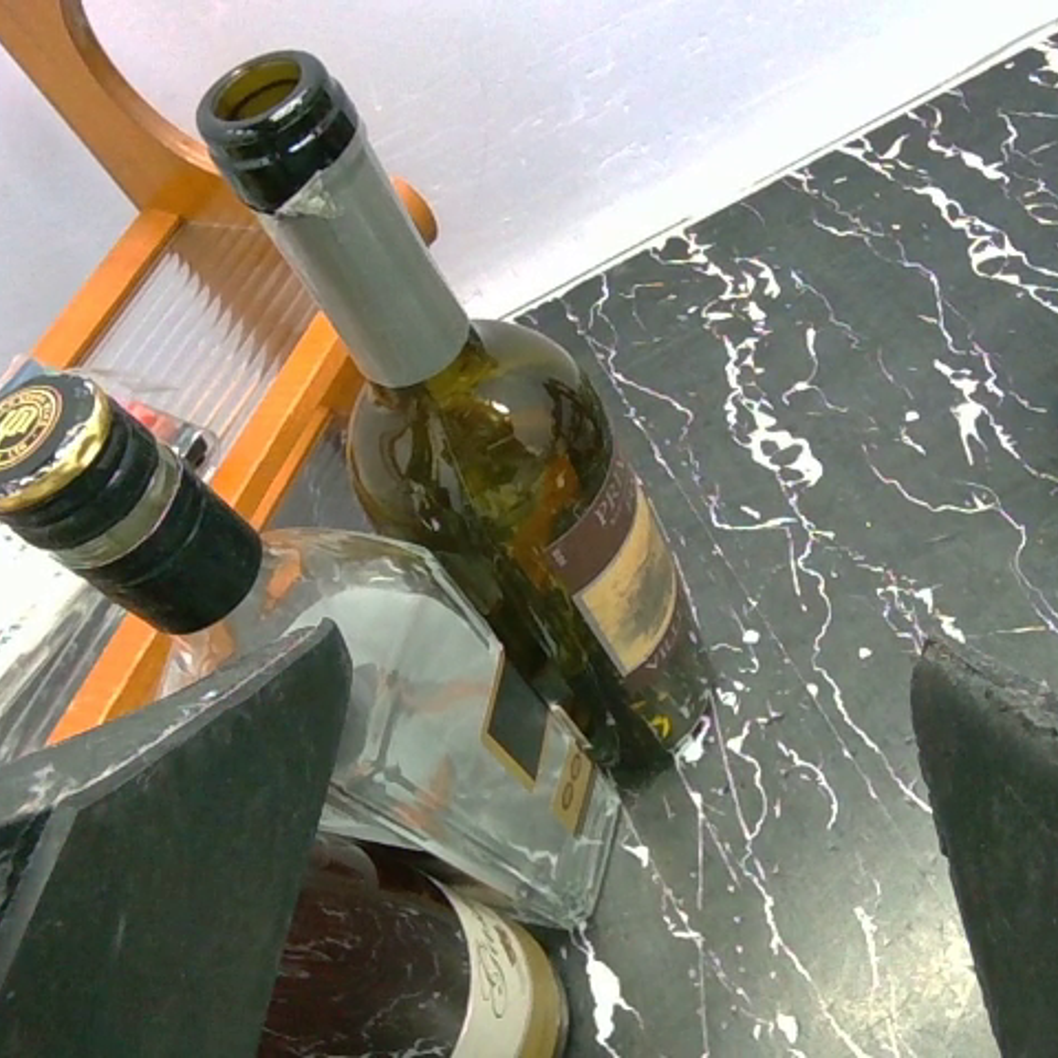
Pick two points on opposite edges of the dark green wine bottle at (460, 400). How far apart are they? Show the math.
Physical span ≈ 6.3 cm
Opposite edges: (357, 489), (538, 334)
Span in pixels = √((538 - 357)² + (489 - 334)²) = 238 px
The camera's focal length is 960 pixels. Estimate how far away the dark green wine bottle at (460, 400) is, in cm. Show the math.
Depth = focal length × physical span / span in pixels = 960 × 6.3 / 238 = 25.4 cm
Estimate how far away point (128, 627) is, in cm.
29.6
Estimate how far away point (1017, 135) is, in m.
0.539
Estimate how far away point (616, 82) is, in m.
0.517
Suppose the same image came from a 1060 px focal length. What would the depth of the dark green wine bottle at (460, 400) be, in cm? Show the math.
Depth = focal length × physical span / span in pixels = 1060 × 6.3 / 238 = 28.1 cm
